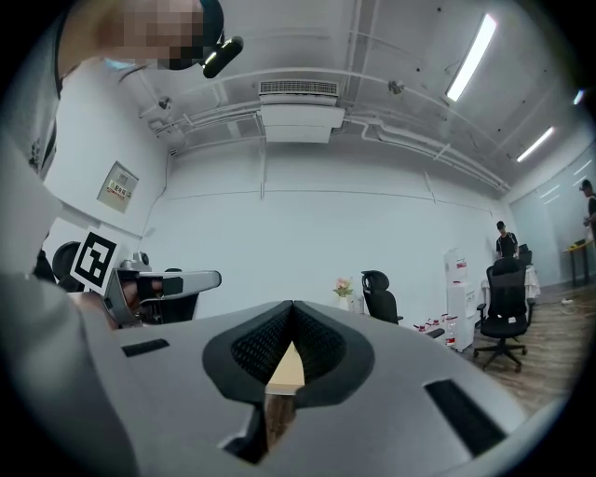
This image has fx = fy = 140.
- Depth reading at point [373, 262], in meters? A rough figure will do.
- around 1.4 m
- Guess how far point [319, 167] is from the lens. Measure in meters. A rough figure will do.
- around 1.8 m
- How far off is point [241, 182] from whoever took this picture, in meters? A rough figure will do.
- around 1.7 m
- Depth reading at point [413, 182], in meters? A rough figure will do.
- around 1.8 m
- Give me the depth of point [192, 133]. Measure in meters. A rough figure will do.
- around 1.6 m
- Find the depth of point [296, 194]. Measure in meters. A rough figure will do.
- around 1.7 m
- I want to know how far point [330, 152] is from the camera. Measure in meters. A rough figure will do.
- around 1.9 m
- I'd like to know the distance between point [319, 167] and point [413, 182]. Measure in meters. A rough figure will do.
- around 1.5 m
